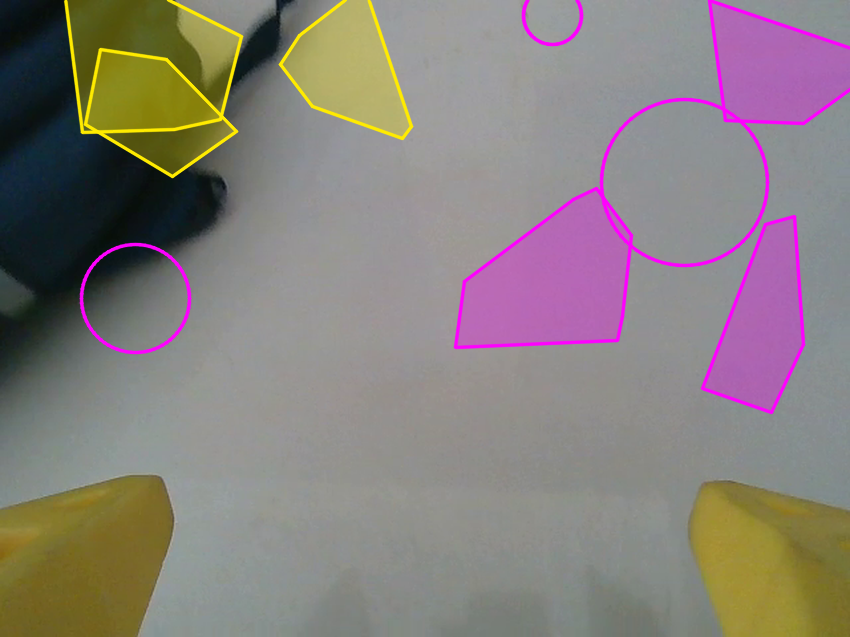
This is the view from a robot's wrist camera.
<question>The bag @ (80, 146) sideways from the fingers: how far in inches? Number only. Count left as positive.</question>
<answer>4.6</answer>
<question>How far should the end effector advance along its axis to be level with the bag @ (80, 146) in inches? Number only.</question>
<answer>4.4</answer>
